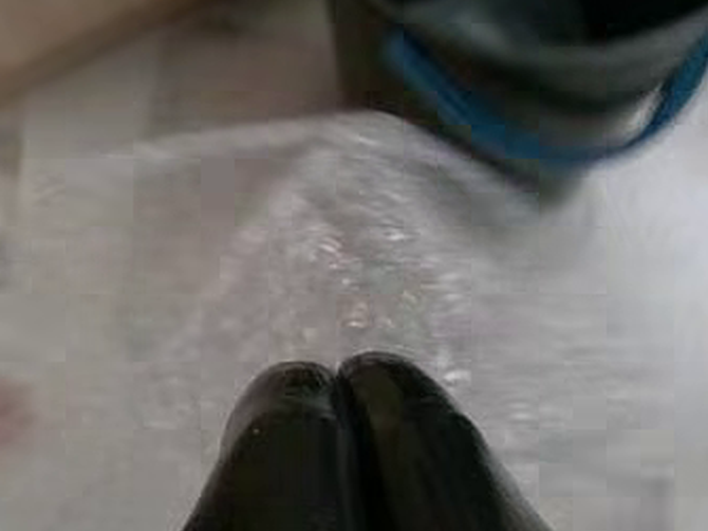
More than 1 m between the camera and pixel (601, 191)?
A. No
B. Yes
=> A.
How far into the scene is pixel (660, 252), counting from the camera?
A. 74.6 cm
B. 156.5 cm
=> A.
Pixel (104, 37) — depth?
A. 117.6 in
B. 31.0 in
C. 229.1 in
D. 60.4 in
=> B.
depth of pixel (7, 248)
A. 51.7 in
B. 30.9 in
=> B.
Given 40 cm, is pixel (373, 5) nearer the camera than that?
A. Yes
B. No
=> B.
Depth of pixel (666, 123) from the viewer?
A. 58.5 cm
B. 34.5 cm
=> A.
